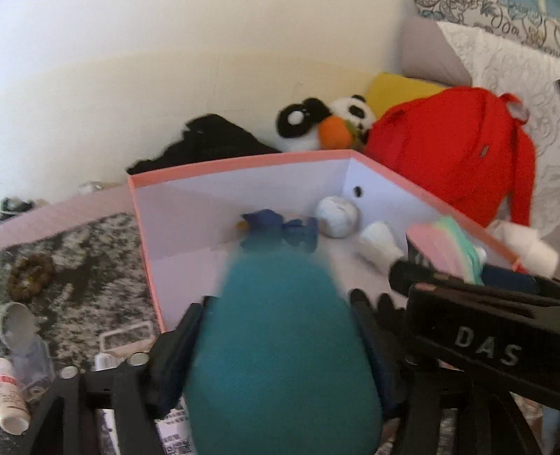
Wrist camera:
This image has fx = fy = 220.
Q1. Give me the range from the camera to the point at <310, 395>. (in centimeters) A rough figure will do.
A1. 6 cm

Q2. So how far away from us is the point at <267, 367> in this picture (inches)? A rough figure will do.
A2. 3 in

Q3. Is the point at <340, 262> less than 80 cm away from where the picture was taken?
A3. yes

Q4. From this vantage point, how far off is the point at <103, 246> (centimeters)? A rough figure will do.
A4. 31 cm

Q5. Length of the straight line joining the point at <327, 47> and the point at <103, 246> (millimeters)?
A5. 713 mm

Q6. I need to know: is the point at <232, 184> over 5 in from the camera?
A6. yes

